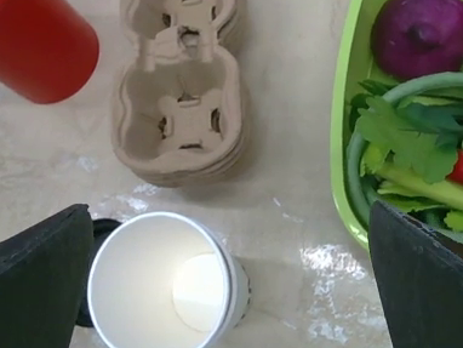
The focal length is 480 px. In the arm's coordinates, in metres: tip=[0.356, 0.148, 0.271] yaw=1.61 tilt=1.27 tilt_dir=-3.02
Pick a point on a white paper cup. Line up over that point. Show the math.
White paper cup: at (167, 291)
Where the gripper would land: (315, 296)
Gap right in the image ≈ -0.120 m
Gap up in the image ≈ 0.007 m
Image right, in the arm's axes = (cos(yaw), sin(yaw)) = (cos(1.61), sin(1.61)) = (-0.039, 0.999)
Image up, in the arm's axes = (-sin(yaw), cos(yaw)) = (-0.999, -0.039)
Move = gap right × image right + gap up × image up = -0.120 × (-0.039, 0.999) + 0.007 × (-0.999, -0.039) = (-0.002, -0.120) m
New position = tip + move = (0.356, 0.148) + (-0.002, -0.120) = (0.354, 0.028) m
Length of the move = √((-0.002)² + (-0.120)²) = 0.120 m
Lined up to begin with (within 0.02 m)? 0.120 ≥ 0.02, so no
